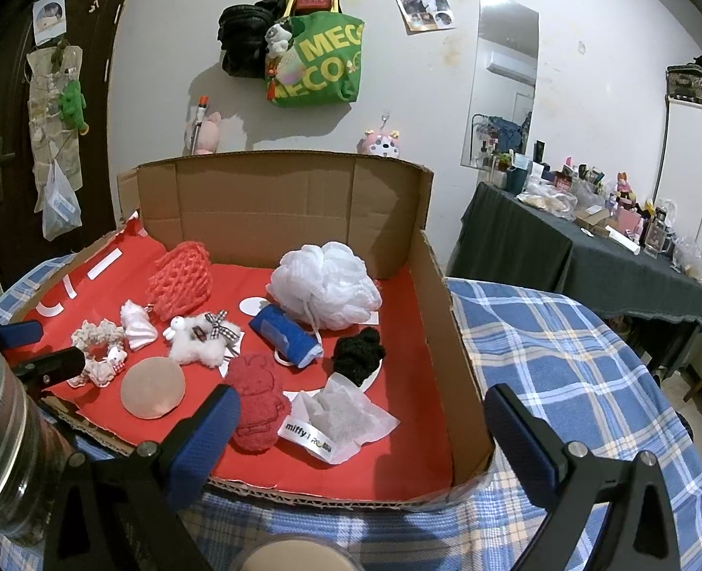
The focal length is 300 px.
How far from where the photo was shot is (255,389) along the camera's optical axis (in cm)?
15.3

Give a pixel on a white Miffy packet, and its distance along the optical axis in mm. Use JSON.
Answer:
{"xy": [346, 418], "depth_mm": 161}

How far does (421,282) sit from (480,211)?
3.202ft

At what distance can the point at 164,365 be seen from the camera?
0.594ft

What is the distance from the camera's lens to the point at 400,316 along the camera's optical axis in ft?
0.867

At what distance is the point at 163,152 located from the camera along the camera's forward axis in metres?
1.065

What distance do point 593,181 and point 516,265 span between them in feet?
2.266

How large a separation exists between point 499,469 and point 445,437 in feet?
0.164

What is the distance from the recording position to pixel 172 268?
9.12 inches

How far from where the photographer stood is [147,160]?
3.541 ft

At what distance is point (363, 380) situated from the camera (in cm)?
19.8

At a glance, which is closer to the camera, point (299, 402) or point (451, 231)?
point (299, 402)

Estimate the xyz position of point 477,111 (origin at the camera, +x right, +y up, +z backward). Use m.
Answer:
(0.496, 0.705, -0.959)

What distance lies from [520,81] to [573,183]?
0.487 m

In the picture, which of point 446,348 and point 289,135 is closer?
point 446,348

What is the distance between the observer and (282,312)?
243 millimetres

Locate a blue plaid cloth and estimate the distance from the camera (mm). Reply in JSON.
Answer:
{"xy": [553, 353], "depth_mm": 233}

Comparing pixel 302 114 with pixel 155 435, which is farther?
pixel 302 114

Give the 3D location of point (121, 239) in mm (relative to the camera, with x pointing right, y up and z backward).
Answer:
(-280, 61, -277)

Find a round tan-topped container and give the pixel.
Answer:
(293,565)
